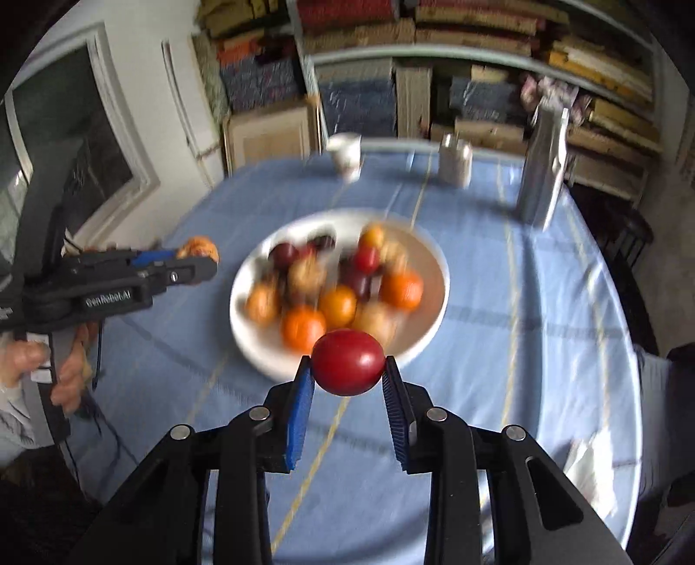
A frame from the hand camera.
camera-to-tall silver bottle near <543, 170> distance - 295 mm
greater camera distance (the pale jar near <455, 161>, the white cup near <345, 154>) - The white cup
the smooth red fruit near <349, 361> z-depth - 108 mm
d_depth(the surface at <254, 146>, the white bowl near <428, 261>) - 997 mm
camera-to-surface at <469, 163> distance - 421 mm
camera depth of the surface at <205, 144> - 1268 mm
the surface at <458, 244> distance from lens - 364 mm
